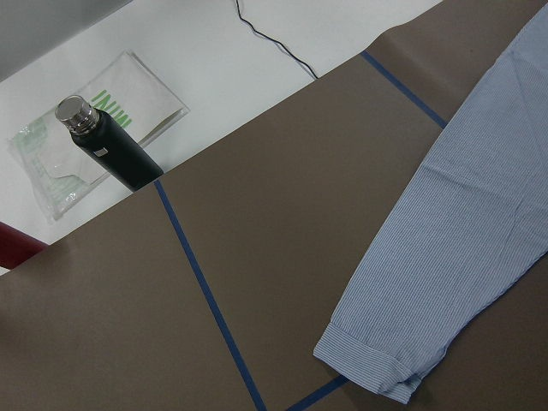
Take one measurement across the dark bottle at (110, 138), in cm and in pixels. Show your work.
Physical size ≈ 7.1 cm
Endpoints: (91, 158), (122, 127)
Apparent size = sqrt((122 - 91)^2 + (158 - 127)^2) = 44 px
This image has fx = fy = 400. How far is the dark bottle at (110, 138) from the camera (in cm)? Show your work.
Distance from the camera = focal length * physical size / apparent size = 400 * 7.1 / 44 = 64.5 cm
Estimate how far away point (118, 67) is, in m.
0.974
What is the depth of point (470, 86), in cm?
57.7
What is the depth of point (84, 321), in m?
0.566
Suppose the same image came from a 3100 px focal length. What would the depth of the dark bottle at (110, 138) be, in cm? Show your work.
Distance from the camera = focal length * physical size / apparent size = 3100 * 7.1 / 44 = 500.2 cm
